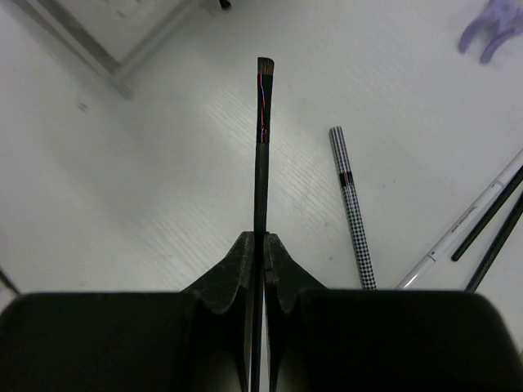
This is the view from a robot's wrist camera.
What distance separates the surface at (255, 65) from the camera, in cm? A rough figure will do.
~27cm

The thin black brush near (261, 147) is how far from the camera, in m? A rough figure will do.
~0.14m

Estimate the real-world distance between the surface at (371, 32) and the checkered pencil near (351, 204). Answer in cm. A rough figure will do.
~15cm

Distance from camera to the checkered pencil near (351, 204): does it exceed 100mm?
yes

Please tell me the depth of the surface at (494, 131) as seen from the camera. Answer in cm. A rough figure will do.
~25cm

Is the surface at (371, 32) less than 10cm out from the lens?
no

